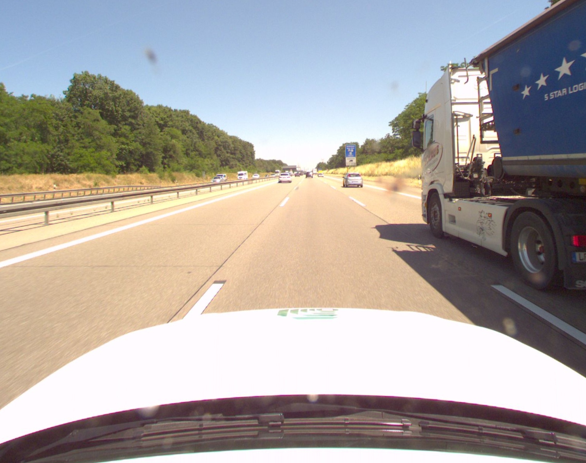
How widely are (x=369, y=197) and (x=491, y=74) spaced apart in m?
15.1

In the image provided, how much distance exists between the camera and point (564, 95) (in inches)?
154

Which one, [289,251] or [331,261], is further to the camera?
[289,251]

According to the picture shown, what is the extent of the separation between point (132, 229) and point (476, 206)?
28.8 feet

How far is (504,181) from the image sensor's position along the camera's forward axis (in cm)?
656

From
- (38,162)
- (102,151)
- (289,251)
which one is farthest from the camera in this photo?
(102,151)

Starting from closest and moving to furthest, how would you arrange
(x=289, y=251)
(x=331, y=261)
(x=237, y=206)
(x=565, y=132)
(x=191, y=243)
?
(x=565, y=132), (x=331, y=261), (x=289, y=251), (x=191, y=243), (x=237, y=206)

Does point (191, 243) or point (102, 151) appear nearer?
point (191, 243)

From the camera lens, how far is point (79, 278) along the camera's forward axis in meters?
5.84

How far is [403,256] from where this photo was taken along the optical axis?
22.7 feet

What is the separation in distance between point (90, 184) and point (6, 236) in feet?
148

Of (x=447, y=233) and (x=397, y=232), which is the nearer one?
(x=447, y=233)

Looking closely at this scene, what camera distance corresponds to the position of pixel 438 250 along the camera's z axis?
7.26 metres

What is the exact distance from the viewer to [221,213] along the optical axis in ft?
47.2

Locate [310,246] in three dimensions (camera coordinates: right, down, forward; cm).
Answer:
(36, 27, 786)

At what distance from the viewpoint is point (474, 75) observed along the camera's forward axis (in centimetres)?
650

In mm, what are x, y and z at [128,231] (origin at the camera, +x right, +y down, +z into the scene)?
(-4368, -46, 10305)

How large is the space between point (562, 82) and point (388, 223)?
23.7 feet

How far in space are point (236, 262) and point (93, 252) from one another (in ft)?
10.7

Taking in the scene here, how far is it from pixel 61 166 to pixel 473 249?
7314 cm

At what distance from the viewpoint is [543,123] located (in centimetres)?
468

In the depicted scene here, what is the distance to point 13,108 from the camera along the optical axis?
43354mm

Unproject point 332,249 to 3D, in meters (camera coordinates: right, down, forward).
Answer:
(0.80, 0.32, 7.59)
